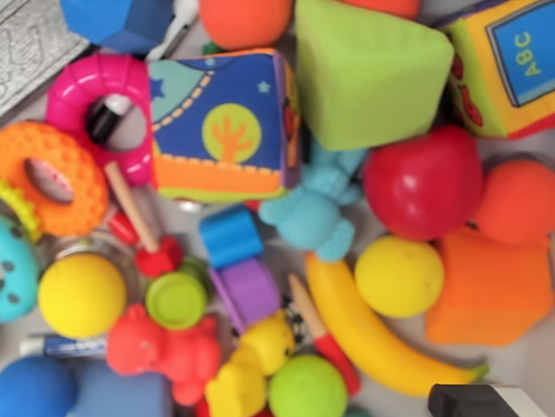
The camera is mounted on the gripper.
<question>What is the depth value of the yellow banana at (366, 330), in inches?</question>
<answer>Estimated at 16.7 in.</answer>
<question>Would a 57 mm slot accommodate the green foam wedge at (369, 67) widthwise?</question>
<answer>no</answer>
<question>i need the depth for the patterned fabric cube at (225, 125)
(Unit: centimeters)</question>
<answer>That's 31.4 cm.</answer>
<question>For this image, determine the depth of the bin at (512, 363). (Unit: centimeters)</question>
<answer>It's 46.7 cm away.</answer>
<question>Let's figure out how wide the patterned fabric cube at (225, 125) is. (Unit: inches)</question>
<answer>It measures about 3.6 in.</answer>
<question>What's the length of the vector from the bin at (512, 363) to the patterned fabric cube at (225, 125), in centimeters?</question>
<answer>Around 33.3 cm, point to point.</answer>
